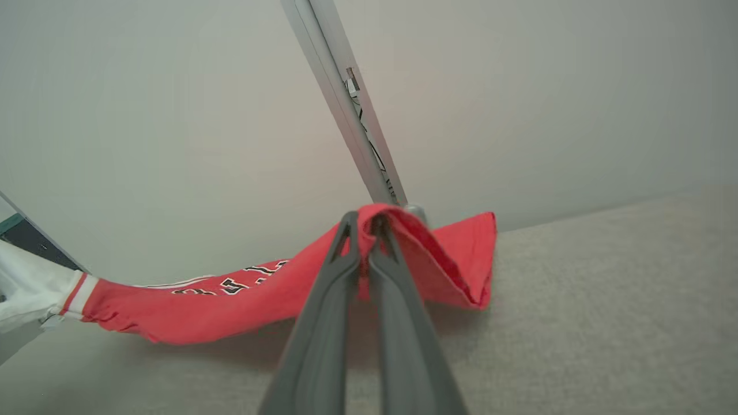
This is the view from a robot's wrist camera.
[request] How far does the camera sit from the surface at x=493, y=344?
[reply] The depth is 17.0 cm.
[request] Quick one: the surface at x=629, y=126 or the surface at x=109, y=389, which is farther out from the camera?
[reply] The surface at x=629, y=126 is the more distant one.
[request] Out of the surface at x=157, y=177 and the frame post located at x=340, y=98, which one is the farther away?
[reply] The more distant is the surface at x=157, y=177.
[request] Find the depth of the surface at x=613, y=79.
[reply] Estimated at 35.2 cm.
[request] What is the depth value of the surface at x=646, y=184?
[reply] Maybe 42.0 cm.
